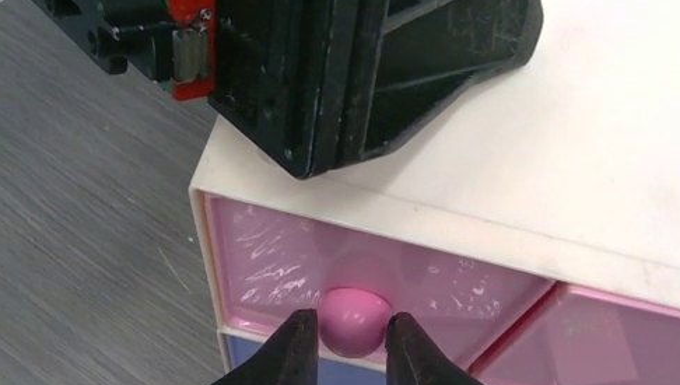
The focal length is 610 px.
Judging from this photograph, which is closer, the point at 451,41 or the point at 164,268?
the point at 451,41

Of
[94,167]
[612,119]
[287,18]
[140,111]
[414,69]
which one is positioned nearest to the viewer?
[287,18]

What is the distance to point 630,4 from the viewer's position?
171 mm

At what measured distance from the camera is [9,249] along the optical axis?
36.1 cm

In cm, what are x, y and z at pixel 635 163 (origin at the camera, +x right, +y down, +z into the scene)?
(7.0, -0.7, 14.1)

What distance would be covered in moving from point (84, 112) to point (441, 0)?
36.1 cm

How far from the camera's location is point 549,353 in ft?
0.48

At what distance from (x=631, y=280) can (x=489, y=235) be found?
32 mm

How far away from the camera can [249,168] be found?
12.9cm

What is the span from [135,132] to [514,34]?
328 millimetres

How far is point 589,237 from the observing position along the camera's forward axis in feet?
0.42

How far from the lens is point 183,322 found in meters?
0.35

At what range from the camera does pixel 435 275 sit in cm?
13.2

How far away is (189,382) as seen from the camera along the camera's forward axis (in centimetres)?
32.9

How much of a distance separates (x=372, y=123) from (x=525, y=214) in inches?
1.64

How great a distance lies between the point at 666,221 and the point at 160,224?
310 millimetres

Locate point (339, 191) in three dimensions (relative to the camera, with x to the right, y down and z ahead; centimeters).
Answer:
(0.0, 0.0, 12.8)

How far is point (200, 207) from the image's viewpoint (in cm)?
13.0

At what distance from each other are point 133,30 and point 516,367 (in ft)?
0.40

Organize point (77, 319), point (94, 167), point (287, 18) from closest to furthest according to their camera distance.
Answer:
point (287, 18)
point (77, 319)
point (94, 167)

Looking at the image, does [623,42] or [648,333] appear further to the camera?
[623,42]

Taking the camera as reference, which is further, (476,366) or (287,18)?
(476,366)

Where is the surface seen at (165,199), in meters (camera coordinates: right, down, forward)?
(-0.111, 0.005, 0.391)
